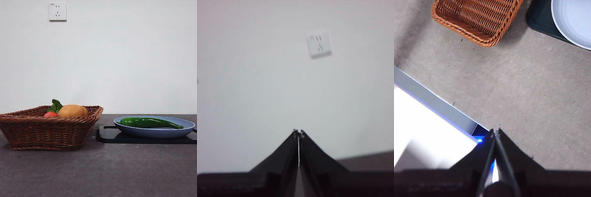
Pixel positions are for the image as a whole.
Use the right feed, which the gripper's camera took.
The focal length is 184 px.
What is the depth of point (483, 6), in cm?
42.7
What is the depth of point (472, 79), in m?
0.432
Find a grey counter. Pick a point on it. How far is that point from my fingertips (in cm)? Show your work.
Where the fingertips would meet: pixel (495, 133), depth ≈ 13.4 cm
Grey counter: pixel (533, 94), depth ≈ 37.6 cm
Ahead = object depth - fingertip depth = 37.6 - 13.4 = 24.2 cm
Right of the fingertips ≈ 7.7 cm
Down from the fingertips ≈ -3.3 cm
Total distance = sqrt(ahead^2 + right^2 + down^2) = sqrt(24.2^2 + 7.7^2 + (-3.3)^2) = 25.6 cm
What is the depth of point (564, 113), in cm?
35.1
